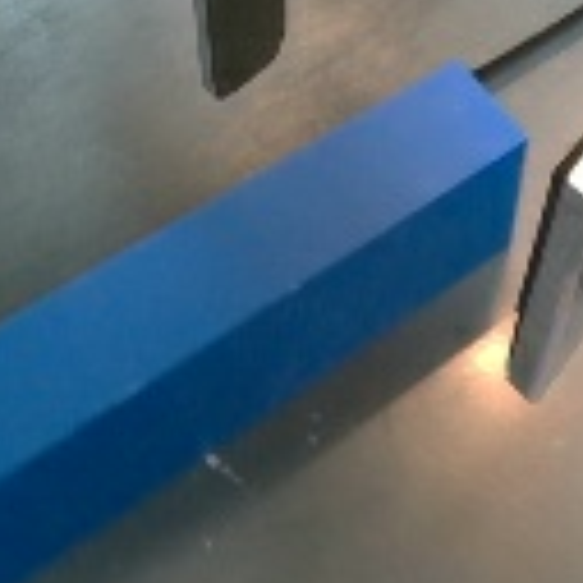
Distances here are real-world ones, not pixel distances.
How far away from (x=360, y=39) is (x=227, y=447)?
0.410ft

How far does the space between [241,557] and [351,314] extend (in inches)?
2.50

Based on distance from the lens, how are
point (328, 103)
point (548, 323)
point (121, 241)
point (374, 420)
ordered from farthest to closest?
point (328, 103)
point (121, 241)
point (374, 420)
point (548, 323)

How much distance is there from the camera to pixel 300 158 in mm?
225

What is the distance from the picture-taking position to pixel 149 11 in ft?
0.809

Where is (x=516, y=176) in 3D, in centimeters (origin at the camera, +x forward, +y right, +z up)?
(23.0, 7.3, 2.8)

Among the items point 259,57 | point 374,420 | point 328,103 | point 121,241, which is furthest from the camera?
point 328,103

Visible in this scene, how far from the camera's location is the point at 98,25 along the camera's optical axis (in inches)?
9.52

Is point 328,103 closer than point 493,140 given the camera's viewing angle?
No

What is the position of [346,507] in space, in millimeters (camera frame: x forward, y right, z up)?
(206, 16, -47)

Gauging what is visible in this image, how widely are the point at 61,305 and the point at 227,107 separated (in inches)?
3.25

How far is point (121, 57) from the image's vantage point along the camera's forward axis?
0.244 meters

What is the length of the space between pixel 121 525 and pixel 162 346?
46mm

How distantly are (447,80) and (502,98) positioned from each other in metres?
0.060

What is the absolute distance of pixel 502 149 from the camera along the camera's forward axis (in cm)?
22.0

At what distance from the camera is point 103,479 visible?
19.9 centimetres

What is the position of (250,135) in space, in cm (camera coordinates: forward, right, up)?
(25.6, -1.4, 4.1)

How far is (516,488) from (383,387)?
47mm

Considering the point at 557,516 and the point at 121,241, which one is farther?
the point at 121,241

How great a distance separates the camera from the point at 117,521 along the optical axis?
0.689 ft

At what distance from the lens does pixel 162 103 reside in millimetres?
247

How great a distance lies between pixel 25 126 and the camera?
0.771ft

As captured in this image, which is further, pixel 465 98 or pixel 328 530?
pixel 465 98
